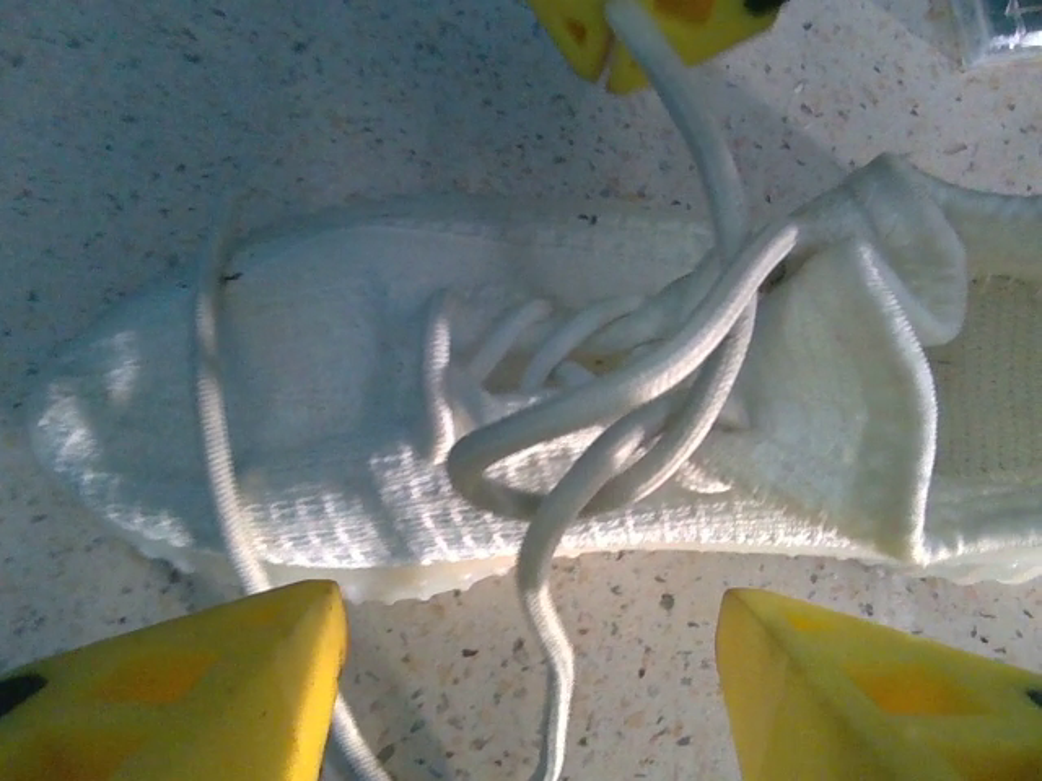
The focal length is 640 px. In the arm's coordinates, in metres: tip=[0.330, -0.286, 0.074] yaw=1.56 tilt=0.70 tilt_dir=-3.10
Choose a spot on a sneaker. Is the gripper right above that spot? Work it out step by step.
Sneaker: pixel (876, 438)
Spot straight below the gripper: (542, 589)
Gap right in the picture ≈ 0.047 m
Gap up in the picture ≈ 0.025 m
Picture right, in the arm's axes = (cos(yaw), sin(yaw)) = (cos(1.56), sin(1.56)) = (0.011, 1.000)
Picture up, in the arm's axes = (-sin(yaw), cos(yaw)) = (-1.000, 0.011)
Move = gap right * picture right + gap up * picture up = 0.047 * (0.011, 1.000) + 0.025 * (-1.000, 0.011) = (-0.024, 0.047) m
Target = tip + move = (0.330, -0.286) + (-0.024, 0.047) = (0.306, -0.239) m
Distance to move = sqrt((-0.024)^2 + 0.047^2) = 0.053 m
Lined up (within 0.02 m)? 0.053 >= 0.02, so no
